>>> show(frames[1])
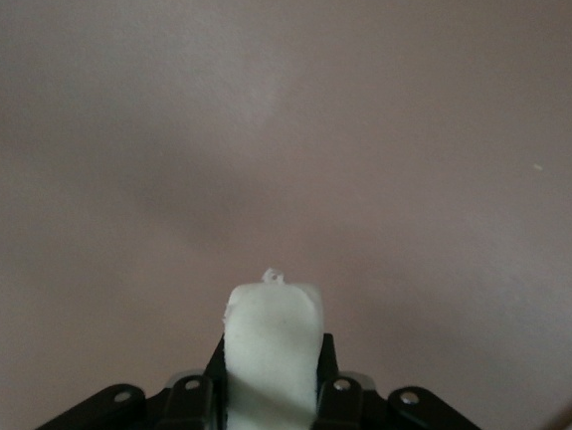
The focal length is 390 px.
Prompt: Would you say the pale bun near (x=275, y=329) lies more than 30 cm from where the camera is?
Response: No

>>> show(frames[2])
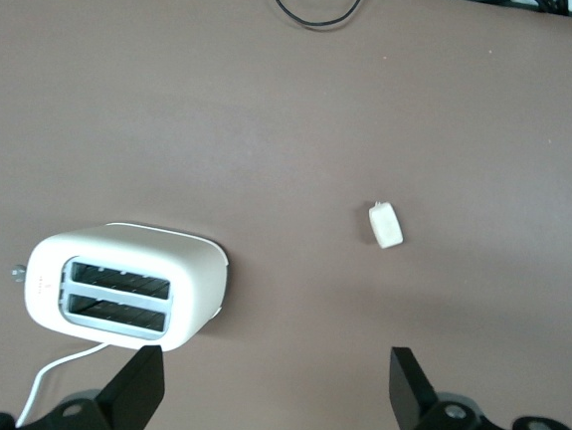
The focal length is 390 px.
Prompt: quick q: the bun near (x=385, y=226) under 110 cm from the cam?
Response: Yes

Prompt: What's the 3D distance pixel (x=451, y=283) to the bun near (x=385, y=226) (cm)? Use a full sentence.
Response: The direct distance between pixel (x=451, y=283) and the bun near (x=385, y=226) works out to 14.8 cm.

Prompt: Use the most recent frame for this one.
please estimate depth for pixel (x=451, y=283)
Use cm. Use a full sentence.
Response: The range from the camera to pixel (x=451, y=283) is 59.0 cm.

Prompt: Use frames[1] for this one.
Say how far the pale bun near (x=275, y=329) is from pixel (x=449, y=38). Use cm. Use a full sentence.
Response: The Euclidean distance from the pale bun near (x=275, y=329) to pixel (x=449, y=38) measures 25.5 cm.

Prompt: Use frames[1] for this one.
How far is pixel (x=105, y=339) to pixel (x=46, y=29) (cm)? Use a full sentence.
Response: The estimated distance from pixel (x=46, y=29) to pixel (x=105, y=339) is 26.5 cm.

